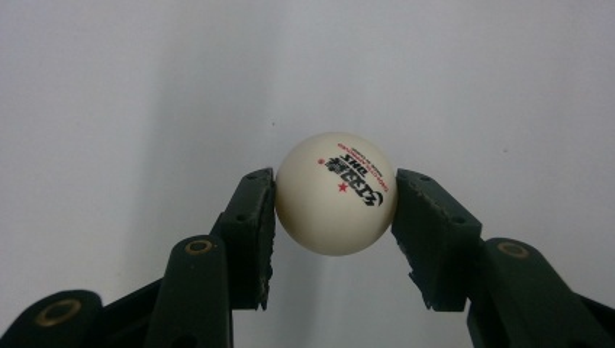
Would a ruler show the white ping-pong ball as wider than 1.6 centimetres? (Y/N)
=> Y.
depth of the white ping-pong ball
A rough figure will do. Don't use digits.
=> Eight centimetres.
